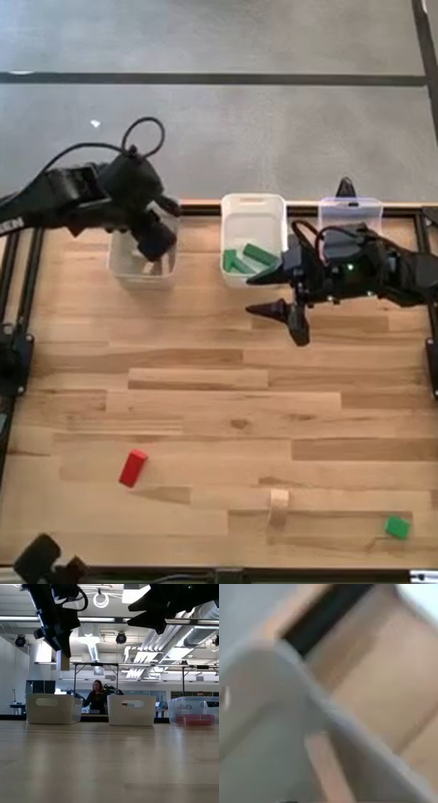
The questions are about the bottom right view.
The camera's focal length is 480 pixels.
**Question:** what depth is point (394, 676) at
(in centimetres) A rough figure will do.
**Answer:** That's 33 centimetres.

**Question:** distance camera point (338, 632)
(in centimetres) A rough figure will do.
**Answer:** It's 35 centimetres away.

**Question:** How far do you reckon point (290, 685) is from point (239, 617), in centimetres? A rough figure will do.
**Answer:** Around 89 centimetres, point to point.

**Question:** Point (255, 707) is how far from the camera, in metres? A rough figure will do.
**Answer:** Looks like 0.31 metres.

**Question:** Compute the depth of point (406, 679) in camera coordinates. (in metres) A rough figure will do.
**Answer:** Around 0.33 metres.

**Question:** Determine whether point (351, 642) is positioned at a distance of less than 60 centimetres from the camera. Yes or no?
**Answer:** Yes.

